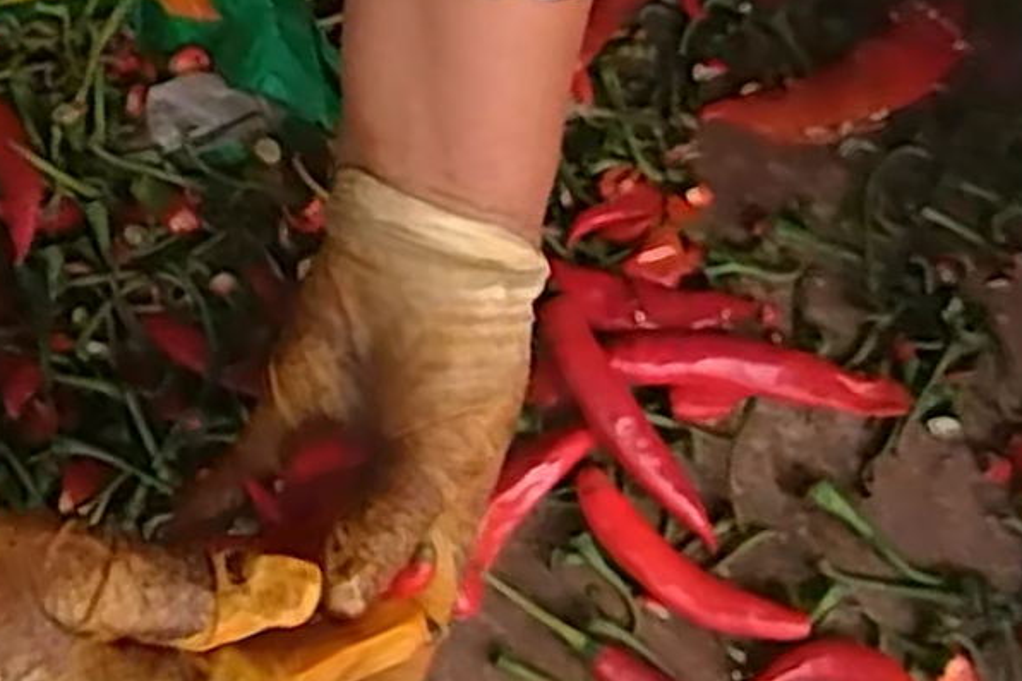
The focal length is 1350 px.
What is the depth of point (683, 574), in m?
0.474
